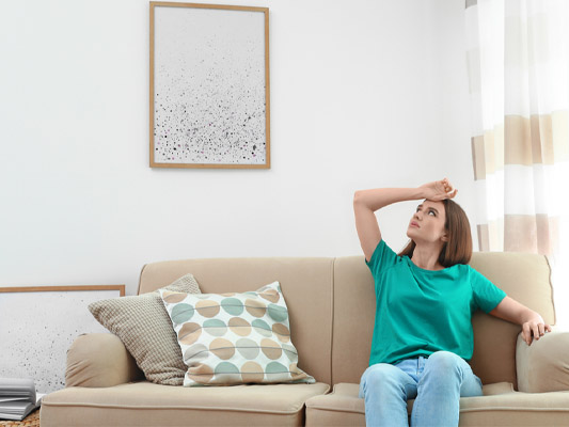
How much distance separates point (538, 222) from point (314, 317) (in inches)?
39.2

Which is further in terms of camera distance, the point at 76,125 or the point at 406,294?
the point at 76,125

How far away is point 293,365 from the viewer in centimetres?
215

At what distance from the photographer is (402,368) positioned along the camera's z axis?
1.85 meters

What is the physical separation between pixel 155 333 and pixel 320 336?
2.04 ft

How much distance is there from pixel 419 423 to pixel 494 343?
671mm

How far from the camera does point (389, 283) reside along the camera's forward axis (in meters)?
2.09

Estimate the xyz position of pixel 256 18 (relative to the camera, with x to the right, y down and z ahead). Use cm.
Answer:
(-14, -98, 300)

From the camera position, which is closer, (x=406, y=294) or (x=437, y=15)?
(x=406, y=294)

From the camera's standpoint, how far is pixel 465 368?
1692 millimetres

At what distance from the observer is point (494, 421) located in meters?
1.58

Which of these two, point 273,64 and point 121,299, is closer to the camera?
point 121,299

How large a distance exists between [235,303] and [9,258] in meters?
1.25

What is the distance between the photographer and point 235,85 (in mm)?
2949

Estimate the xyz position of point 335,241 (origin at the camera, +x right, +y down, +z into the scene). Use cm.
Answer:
(25, 14, 295)

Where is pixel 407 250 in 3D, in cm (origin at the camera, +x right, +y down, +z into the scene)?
(47, 14, 227)

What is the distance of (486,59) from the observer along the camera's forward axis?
282cm

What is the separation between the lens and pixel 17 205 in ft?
9.25

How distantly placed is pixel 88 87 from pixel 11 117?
1.28 ft

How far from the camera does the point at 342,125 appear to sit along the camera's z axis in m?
3.02

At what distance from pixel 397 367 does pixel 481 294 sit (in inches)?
19.2
